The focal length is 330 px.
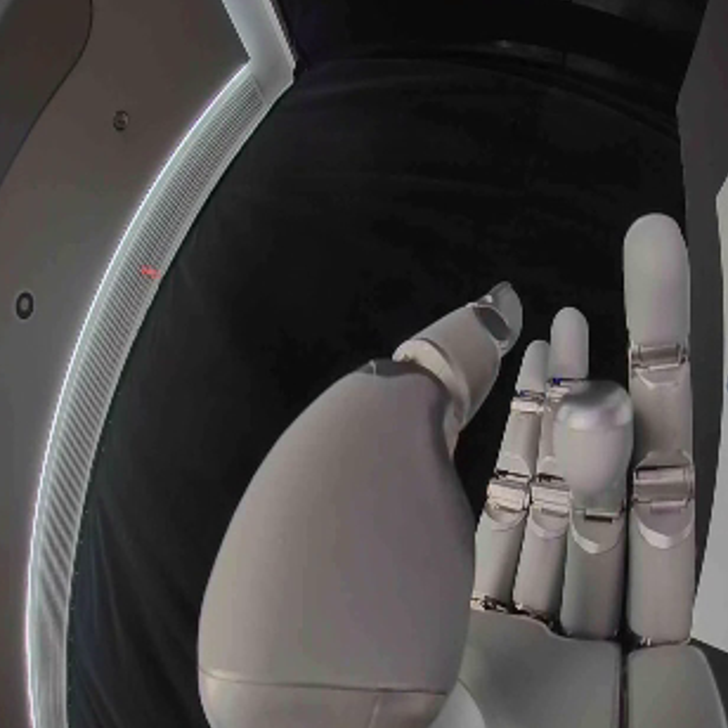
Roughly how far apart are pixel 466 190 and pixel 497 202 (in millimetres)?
85

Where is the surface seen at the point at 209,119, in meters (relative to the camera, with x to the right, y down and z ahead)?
(-0.791, -0.944, 1.373)

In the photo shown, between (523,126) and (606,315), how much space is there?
51.0cm

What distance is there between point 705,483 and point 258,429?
784mm

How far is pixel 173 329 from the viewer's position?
1094mm

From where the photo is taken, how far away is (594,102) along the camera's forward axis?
0.64 meters

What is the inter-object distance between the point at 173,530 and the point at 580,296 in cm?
106.1

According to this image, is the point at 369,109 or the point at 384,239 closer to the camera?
the point at 384,239

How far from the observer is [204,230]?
127.3 cm

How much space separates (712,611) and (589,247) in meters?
0.56

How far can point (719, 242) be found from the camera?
186mm

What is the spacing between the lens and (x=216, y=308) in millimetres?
992

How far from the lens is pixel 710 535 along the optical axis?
0.440ft

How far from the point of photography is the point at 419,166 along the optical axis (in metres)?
0.81

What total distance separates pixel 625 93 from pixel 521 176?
47.0cm

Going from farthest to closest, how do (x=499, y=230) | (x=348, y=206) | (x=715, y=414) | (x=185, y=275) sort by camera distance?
(x=185, y=275) > (x=348, y=206) > (x=499, y=230) > (x=715, y=414)

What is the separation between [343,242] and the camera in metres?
0.82

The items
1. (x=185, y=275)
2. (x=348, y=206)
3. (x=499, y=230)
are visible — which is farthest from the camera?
(x=185, y=275)

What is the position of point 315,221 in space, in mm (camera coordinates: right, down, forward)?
(-147, -327, 913)

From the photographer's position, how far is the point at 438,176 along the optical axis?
760 millimetres

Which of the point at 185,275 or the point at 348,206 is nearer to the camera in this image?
the point at 348,206

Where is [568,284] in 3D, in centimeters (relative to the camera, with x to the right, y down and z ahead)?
(36.5, -12.9, 50.5)
